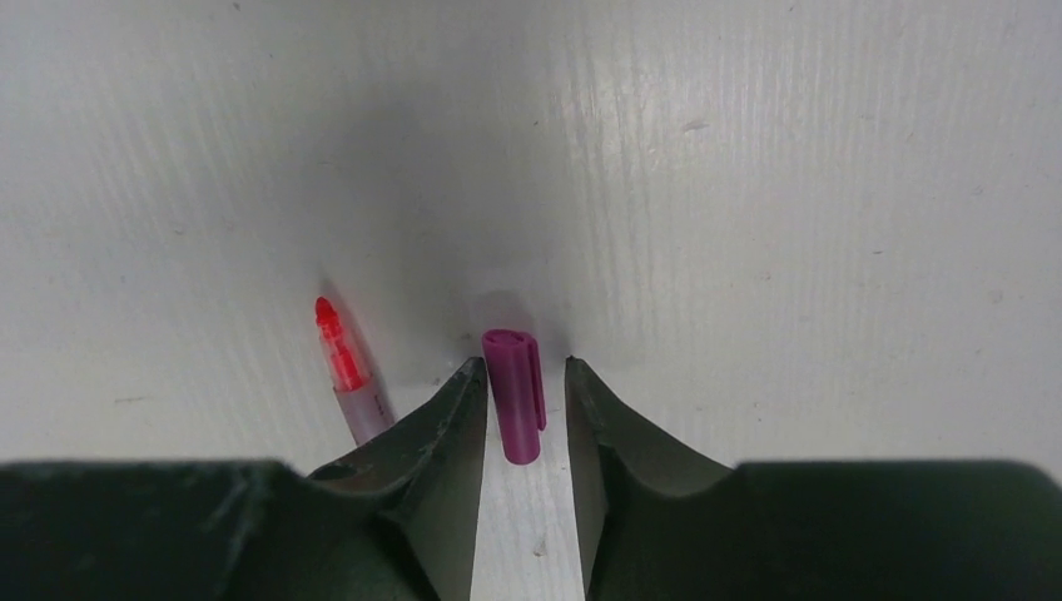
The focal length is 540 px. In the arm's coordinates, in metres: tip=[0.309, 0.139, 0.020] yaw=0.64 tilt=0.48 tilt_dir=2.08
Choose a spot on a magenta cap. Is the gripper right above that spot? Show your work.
Magenta cap: pixel (514, 398)
Where the gripper would land: (527, 370)
Offset right in the picture ≈ -0.004 m
Offset up in the picture ≈ -0.007 m
Picture right, in the arm's axes = (cos(yaw), sin(yaw)) = (cos(0.64), sin(0.64)) = (0.802, 0.597)
Picture up, in the arm's axes = (-sin(yaw), cos(yaw)) = (-0.597, 0.802)
Move = offset right × picture right + offset up × picture up = -0.004 × (0.802, 0.597) + (-0.007) × (-0.597, 0.802) = (0.001, -0.008) m
Target = tip + move = (0.309, 0.139) + (0.001, -0.008) = (0.310, 0.131) m
Length of the move = √(0.001² + (-0.008)²) = 0.008 m
Lined up (within 0.02 m)? 0.008 < 0.02, so yes
